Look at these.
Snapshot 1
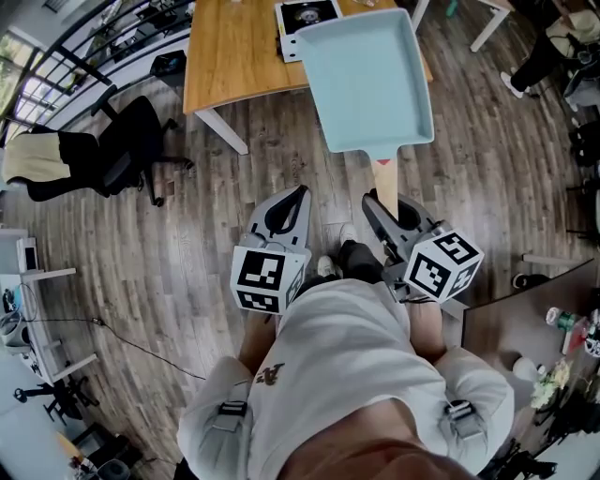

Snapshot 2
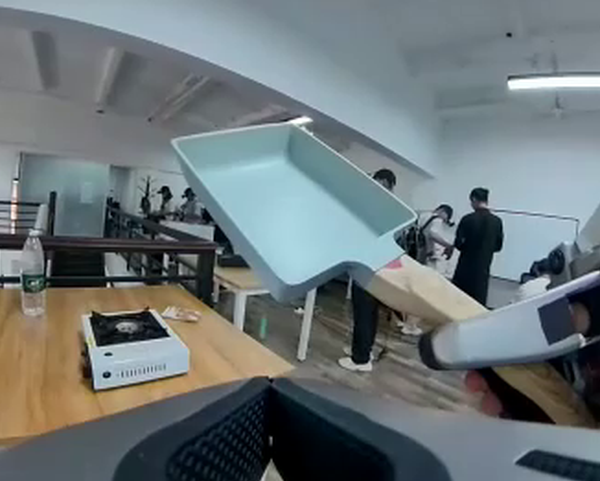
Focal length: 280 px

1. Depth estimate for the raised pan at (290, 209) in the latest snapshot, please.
about 28.3 centimeters
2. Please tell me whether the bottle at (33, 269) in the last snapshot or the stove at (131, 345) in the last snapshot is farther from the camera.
the bottle
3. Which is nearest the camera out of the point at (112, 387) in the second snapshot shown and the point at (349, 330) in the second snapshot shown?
the point at (112, 387) in the second snapshot shown
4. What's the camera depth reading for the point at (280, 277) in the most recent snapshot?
about 17.9 centimeters
